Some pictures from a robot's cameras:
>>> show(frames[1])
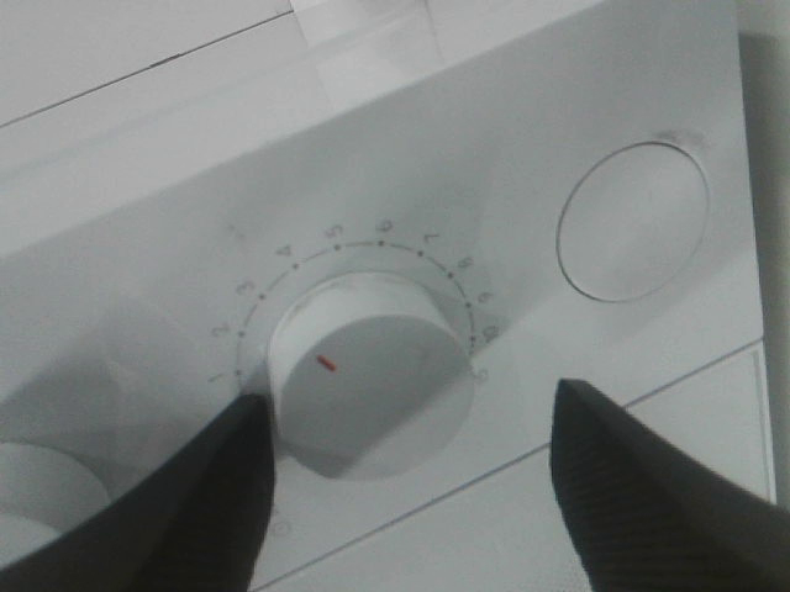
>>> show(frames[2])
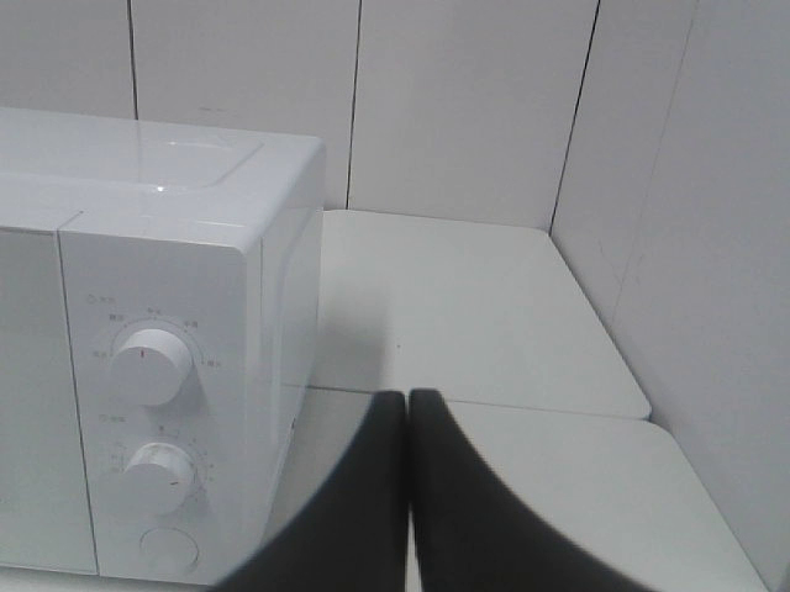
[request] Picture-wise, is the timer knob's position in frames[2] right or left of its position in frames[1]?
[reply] left
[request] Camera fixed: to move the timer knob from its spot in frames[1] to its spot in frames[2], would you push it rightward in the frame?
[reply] no
